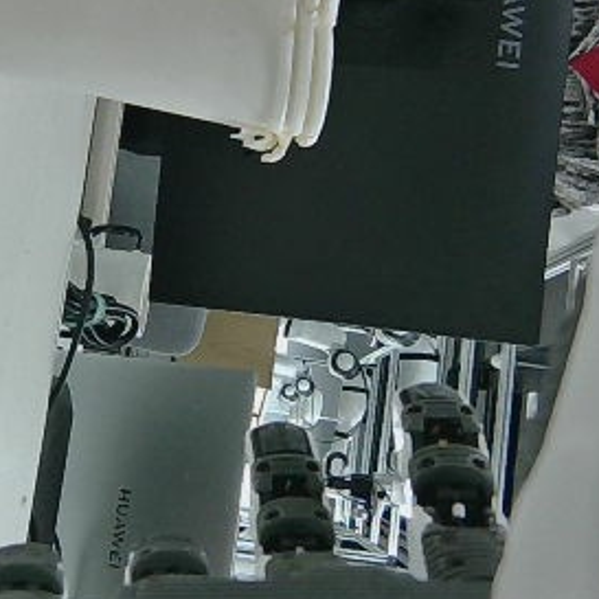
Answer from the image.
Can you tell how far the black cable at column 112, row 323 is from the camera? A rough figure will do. 77 centimeters.
